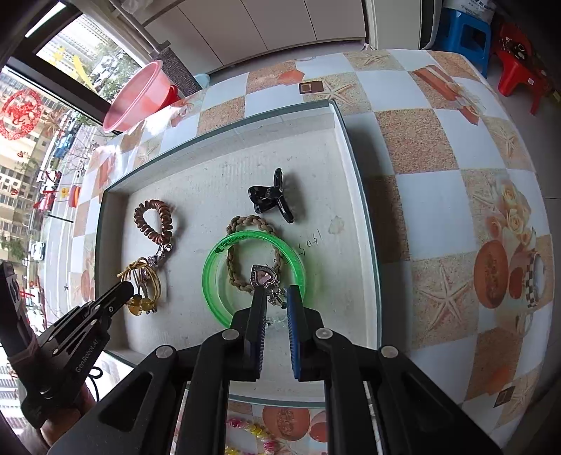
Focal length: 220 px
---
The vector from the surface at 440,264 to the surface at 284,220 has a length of 12cm.
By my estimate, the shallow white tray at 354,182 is 13cm from the camera.
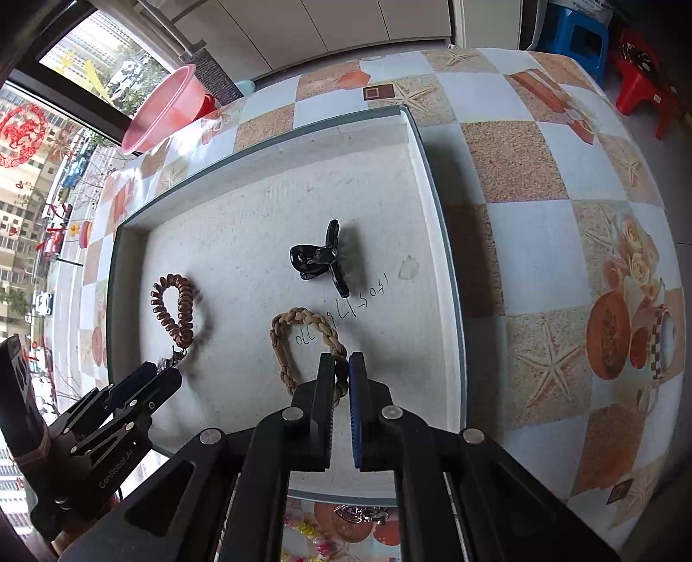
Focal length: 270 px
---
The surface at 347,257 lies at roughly 15cm from the camera.
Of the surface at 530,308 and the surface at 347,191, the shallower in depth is the surface at 530,308.
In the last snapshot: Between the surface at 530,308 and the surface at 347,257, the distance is 11cm.
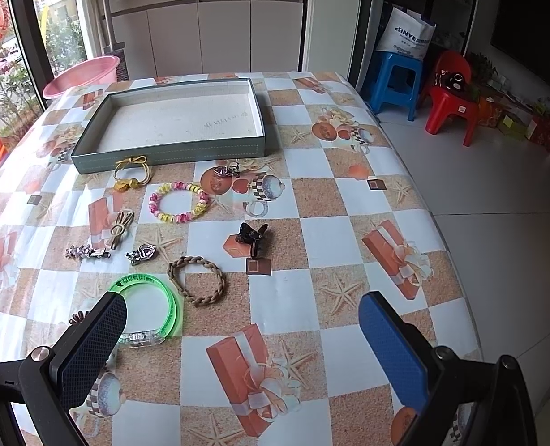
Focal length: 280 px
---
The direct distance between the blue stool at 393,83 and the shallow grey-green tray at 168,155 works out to 171cm.
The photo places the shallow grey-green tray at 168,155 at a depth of 35cm.
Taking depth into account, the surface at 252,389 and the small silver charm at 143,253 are 18cm apart.
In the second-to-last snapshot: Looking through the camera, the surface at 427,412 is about 13cm away.
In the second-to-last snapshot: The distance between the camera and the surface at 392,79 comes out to 16cm.
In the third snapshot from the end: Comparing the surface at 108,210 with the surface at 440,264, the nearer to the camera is the surface at 440,264.
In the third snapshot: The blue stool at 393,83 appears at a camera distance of 152cm.
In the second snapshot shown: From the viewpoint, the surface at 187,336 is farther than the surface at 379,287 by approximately 3cm.
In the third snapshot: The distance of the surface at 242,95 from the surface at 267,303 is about 41cm.
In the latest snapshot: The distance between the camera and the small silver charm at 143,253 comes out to 27cm.
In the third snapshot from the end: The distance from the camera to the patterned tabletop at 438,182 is 13cm.
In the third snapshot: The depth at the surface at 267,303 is 25cm.
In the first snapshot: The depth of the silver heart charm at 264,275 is 14cm.
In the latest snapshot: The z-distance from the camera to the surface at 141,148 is 33cm.
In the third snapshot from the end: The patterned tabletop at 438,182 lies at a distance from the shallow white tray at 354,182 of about 8cm.
